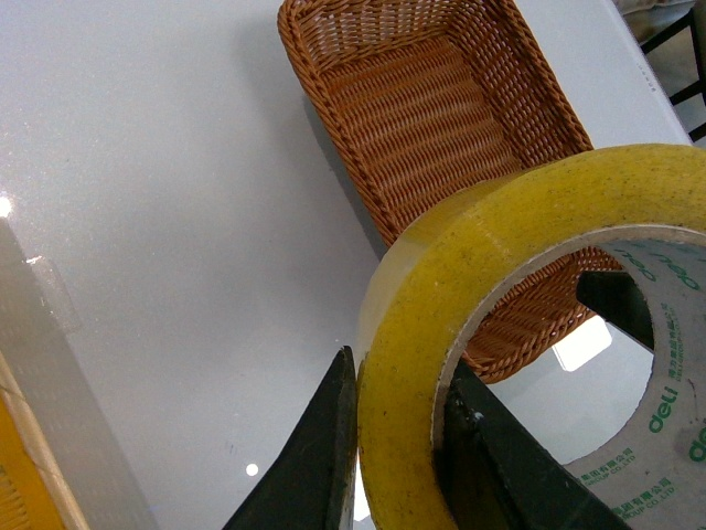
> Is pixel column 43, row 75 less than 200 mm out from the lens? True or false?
false
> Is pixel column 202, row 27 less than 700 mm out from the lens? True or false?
true
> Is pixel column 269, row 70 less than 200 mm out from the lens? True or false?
false
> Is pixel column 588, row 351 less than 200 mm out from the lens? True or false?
false
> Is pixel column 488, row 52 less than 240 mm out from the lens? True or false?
false
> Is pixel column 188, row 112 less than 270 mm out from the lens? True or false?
false
